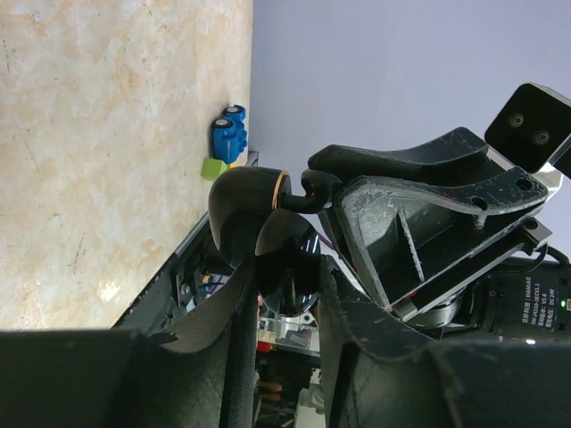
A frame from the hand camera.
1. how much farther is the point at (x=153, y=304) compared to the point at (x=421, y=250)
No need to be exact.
about 9 inches
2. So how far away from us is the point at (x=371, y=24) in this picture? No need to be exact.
about 26 inches
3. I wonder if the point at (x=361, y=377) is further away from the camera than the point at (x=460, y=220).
nope
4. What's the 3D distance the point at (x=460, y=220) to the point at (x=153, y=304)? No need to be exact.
about 14 inches
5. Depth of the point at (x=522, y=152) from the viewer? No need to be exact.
about 9 inches
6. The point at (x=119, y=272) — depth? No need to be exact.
about 14 inches
